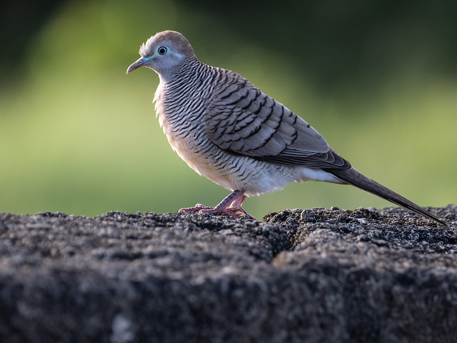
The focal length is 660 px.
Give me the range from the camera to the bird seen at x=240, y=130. About 37.9 cm
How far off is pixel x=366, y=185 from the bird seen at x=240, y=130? About 7.8 cm
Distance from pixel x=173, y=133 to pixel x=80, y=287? About 18.3 cm
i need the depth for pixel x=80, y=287 About 22.6 cm
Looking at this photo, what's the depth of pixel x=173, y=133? About 39.6 cm
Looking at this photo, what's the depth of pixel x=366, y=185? About 37.5 cm
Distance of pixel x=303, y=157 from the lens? About 38.1 cm
